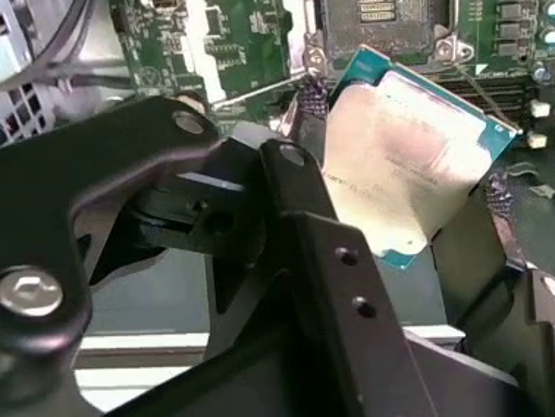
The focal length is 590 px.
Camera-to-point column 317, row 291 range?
77 mm.
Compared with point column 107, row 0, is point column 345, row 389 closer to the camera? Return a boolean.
True
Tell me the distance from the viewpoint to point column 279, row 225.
94 mm.
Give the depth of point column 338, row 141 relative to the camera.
141 mm.
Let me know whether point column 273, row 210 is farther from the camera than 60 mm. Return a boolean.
True
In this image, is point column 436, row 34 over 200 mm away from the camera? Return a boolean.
True
